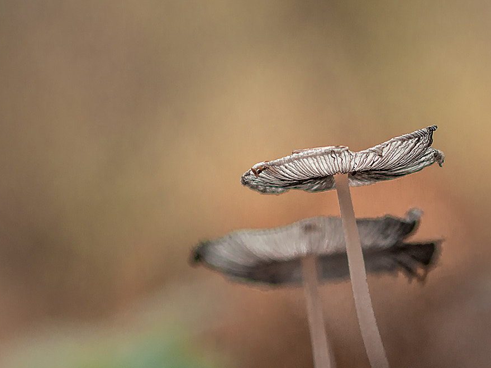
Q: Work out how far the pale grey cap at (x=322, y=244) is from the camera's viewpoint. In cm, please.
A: 10.7 centimeters.
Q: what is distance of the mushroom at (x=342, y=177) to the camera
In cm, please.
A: 10.2 centimeters.
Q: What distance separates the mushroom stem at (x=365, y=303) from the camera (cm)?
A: 9.8 centimeters.
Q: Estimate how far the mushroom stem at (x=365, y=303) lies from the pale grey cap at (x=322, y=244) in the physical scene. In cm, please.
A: 1.1 centimeters.
